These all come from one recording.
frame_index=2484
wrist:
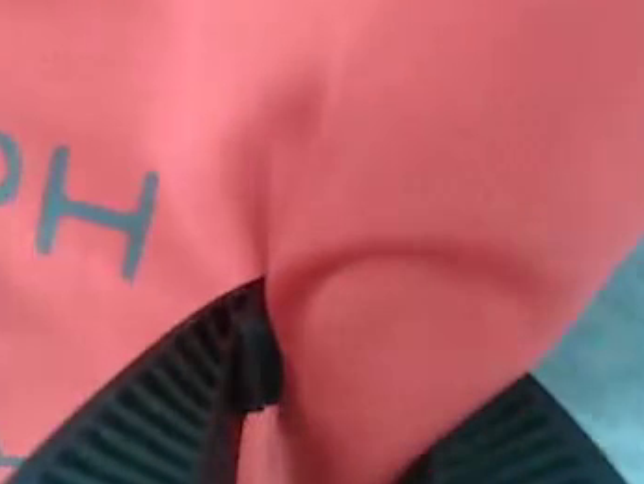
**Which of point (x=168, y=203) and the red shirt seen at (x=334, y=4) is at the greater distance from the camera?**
That's point (x=168, y=203).

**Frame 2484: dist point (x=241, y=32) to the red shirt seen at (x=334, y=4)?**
About 1.6 centimetres.

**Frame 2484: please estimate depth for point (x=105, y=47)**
Estimated at 14.1 centimetres.

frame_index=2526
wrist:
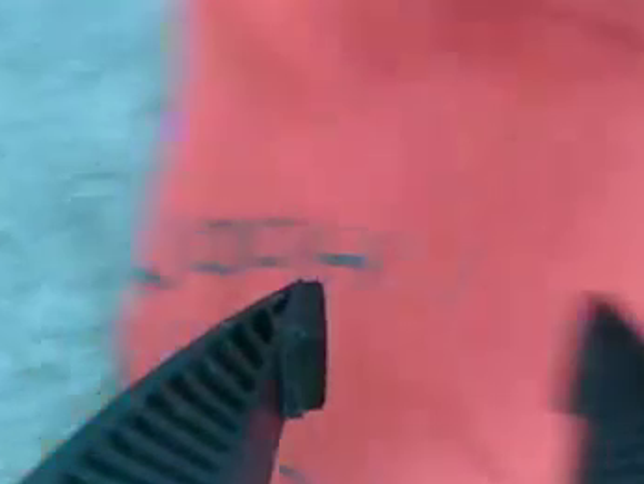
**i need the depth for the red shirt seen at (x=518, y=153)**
17.3 centimetres or so.

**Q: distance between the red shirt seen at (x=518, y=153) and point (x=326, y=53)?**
Around 4.5 centimetres.

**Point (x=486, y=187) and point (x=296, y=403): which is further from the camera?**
It would be point (x=486, y=187).

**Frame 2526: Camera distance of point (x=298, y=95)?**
It's roughly 17.4 centimetres from the lens.

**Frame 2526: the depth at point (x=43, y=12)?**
I'd estimate 18.8 centimetres.

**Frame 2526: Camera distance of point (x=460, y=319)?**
I'd estimate 19.1 centimetres.

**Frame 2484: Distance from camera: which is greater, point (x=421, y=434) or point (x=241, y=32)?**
Point (x=241, y=32) sits farther back.

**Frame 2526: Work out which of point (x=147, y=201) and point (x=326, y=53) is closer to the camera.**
It's point (x=326, y=53).

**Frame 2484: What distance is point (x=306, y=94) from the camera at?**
About 13.2 centimetres.

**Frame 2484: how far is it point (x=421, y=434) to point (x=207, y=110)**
approx 6.5 centimetres

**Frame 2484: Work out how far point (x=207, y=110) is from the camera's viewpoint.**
I'd say 13.9 centimetres.

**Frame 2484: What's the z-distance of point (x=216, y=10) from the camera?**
Estimated at 13.4 centimetres.

